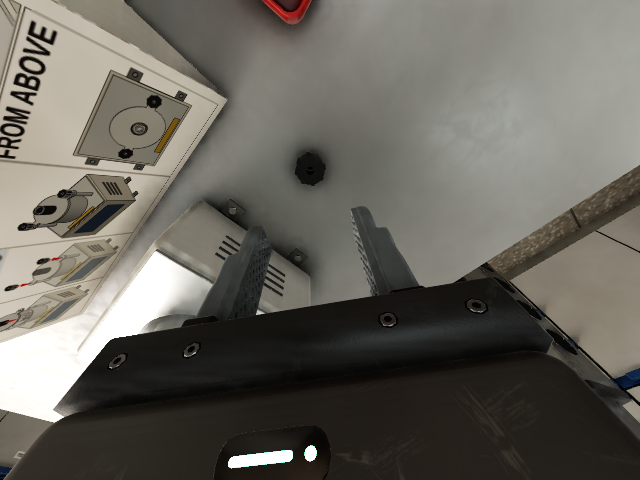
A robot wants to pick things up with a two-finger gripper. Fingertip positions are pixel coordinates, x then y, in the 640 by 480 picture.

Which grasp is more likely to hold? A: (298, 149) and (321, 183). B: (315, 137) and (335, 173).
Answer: A

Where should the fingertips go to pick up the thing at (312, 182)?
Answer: [[287, 166], [334, 166]]

